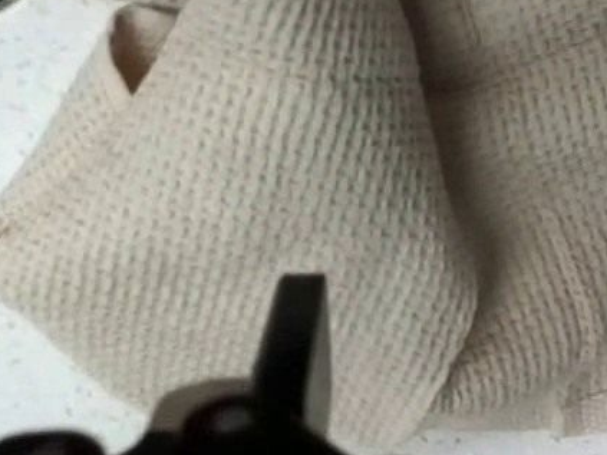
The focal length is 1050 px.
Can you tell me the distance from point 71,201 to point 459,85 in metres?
0.114

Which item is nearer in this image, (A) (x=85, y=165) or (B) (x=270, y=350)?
(B) (x=270, y=350)

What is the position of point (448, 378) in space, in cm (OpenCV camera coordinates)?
(4.3, 4.5, 31.0)

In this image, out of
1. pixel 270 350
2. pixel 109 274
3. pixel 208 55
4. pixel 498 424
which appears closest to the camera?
pixel 270 350

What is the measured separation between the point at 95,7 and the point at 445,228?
4.66 inches

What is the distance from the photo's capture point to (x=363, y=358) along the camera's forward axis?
0.996 ft

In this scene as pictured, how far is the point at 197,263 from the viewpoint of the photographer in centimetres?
28.9

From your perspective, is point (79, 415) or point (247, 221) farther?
point (79, 415)

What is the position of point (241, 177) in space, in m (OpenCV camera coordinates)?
(-0.015, -0.013, 0.271)

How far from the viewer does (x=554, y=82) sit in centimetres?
29.6

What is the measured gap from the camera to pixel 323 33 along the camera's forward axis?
0.250 meters

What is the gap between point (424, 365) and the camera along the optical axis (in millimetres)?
304

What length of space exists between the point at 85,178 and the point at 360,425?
0.110 m

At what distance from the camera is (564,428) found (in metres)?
0.361

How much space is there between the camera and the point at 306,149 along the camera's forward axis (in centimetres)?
26.5

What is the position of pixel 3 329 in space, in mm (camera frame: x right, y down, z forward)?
(-99, 34, 365)

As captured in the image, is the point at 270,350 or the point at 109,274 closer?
the point at 270,350

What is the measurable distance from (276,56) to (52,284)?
0.103m

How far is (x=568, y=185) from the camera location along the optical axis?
0.314 meters

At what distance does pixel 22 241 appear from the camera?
1.012 ft

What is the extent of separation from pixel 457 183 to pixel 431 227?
0.034 meters

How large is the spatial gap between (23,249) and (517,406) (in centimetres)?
16.3

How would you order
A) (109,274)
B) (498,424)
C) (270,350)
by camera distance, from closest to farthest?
(270,350) < (109,274) < (498,424)
